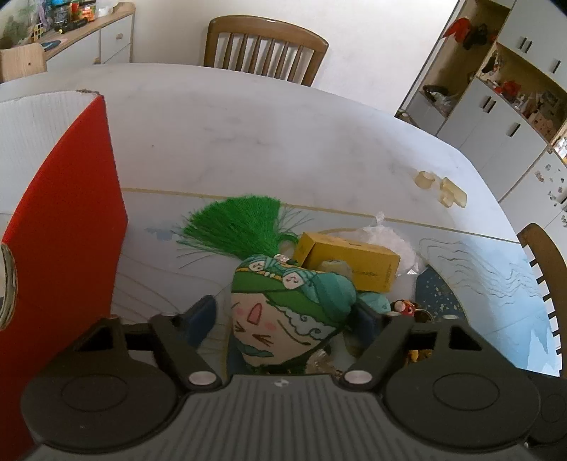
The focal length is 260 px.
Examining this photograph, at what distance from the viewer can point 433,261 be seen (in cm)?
25.1

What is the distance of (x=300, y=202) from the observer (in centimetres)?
24.3

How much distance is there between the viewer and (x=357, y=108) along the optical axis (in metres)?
0.420

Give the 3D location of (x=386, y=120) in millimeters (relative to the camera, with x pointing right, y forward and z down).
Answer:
(194, 429, -212)

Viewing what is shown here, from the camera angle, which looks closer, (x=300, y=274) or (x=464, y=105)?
(x=300, y=274)

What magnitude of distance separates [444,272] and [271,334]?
221 millimetres

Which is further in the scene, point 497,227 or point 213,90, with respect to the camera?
point 497,227

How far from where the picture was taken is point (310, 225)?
229 mm

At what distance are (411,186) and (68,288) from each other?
0.367 metres

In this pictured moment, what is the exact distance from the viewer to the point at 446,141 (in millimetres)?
2063

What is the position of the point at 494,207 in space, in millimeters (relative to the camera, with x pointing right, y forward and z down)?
(433, 404, -57)

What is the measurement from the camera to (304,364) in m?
0.125

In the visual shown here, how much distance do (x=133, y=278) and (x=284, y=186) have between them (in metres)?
0.157

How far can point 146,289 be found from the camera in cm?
15.7

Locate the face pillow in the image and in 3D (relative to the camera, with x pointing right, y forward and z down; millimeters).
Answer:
(284, 312), at (2, 122, 37)

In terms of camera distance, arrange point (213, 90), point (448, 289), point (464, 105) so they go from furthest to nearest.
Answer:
point (464, 105) > point (213, 90) > point (448, 289)

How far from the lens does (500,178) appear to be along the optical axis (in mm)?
1496

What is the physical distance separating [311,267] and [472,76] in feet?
8.903
